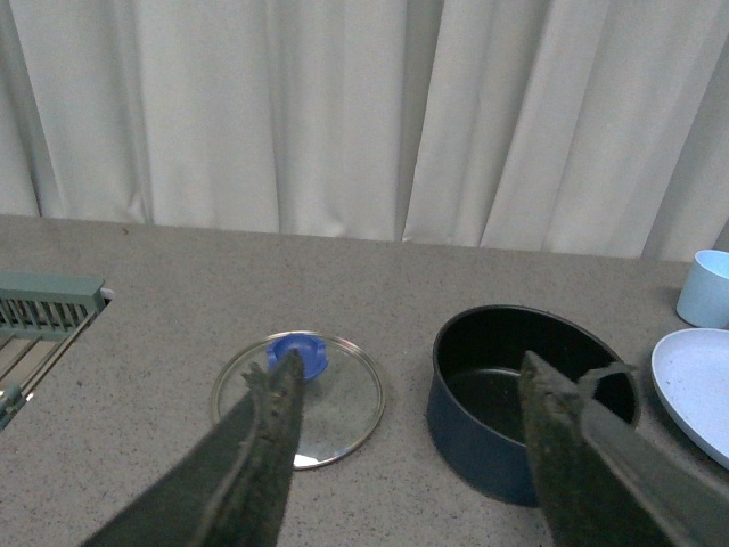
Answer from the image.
| planar fingertip move to the lid seen at (343,392) | 30 mm to the left, 255 mm down |
| end effector approach distance the lid seen at (343,392) | 256 mm |
